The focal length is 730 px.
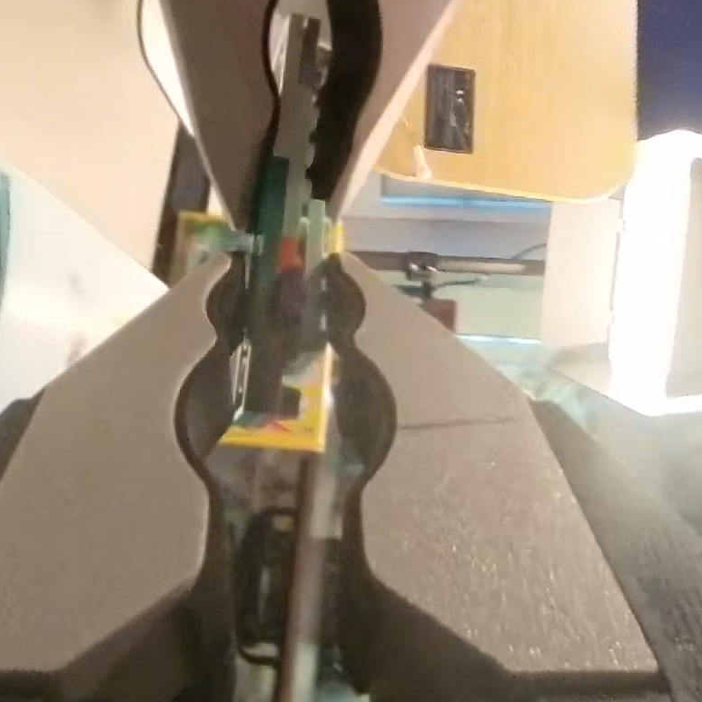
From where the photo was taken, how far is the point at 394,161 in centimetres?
55.0

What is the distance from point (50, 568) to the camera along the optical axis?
0.07 m

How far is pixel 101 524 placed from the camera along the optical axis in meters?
0.08

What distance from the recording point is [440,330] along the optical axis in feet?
0.36

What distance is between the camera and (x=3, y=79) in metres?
0.34

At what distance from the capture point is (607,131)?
1.960 feet

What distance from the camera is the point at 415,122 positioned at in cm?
55.9

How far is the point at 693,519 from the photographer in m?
4.71
